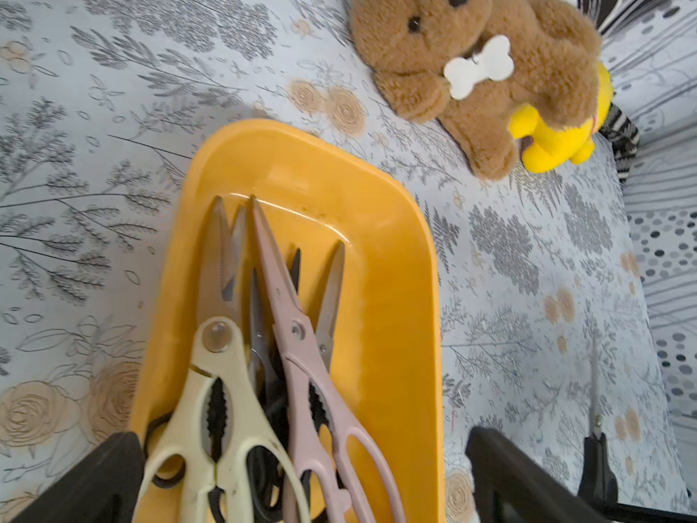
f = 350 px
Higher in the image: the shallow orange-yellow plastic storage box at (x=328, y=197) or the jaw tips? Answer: the shallow orange-yellow plastic storage box at (x=328, y=197)
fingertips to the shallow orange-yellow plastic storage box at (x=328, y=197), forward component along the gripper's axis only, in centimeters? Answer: 17.1 centimeters
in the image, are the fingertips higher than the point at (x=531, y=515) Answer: yes
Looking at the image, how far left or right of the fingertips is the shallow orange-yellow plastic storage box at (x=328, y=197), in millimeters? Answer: 22 millimeters to the right
